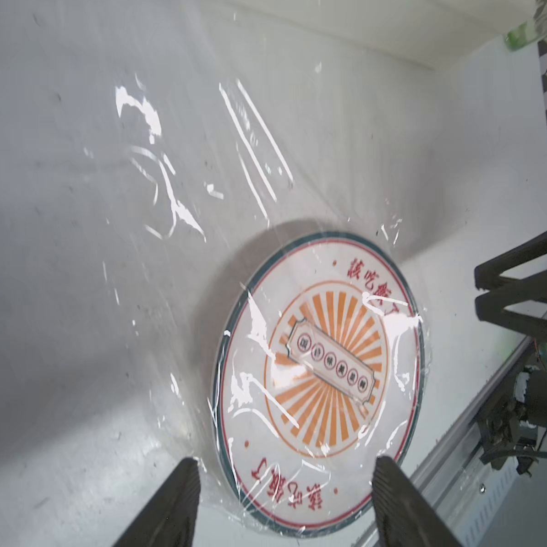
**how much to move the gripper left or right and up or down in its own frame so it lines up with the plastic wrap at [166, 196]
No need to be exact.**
5 centimetres left, 5 centimetres up

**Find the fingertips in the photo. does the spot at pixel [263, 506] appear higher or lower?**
lower

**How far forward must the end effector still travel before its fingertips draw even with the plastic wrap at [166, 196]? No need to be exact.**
10 centimetres

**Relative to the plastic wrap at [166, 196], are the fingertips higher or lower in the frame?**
lower

